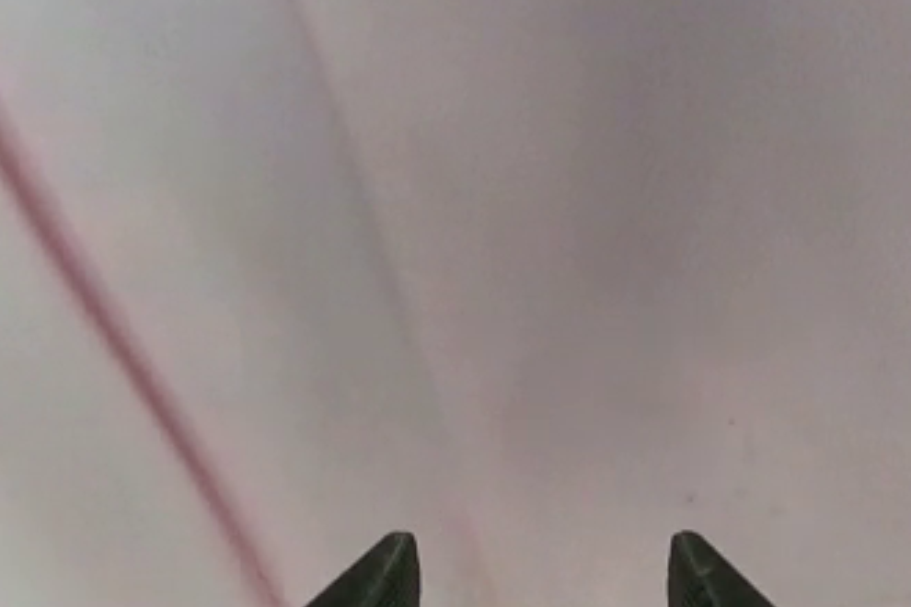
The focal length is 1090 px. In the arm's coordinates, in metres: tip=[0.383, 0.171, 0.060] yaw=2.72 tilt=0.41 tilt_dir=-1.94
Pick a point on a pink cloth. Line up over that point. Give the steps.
Pink cloth: at (233, 161)
Spot straight below the gripper: (549, 409)
Offset right in the picture ~ -0.050 m
Offset up in the picture ~ 0.042 m
Picture right, in the arm's axes = (cos(yaw), sin(yaw)) = (cos(2.72), sin(2.72)) = (-0.912, 0.409)
Picture up, in the arm's axes = (-sin(yaw), cos(yaw)) = (-0.409, -0.912)
Move = offset right * picture right + offset up * picture up = -0.050 * (-0.912, 0.409) + 0.042 * (-0.409, -0.912) = (0.028, -0.059) m
New position = tip + move = (0.383, 0.171) + (0.028, -0.059) = (0.411, 0.112) m
Length of the move = sqrt(0.028**2 + (-0.059)**2) = 0.065 m
Lined up before moving (within 0.02 m)? 0.065 >= 0.02, so no
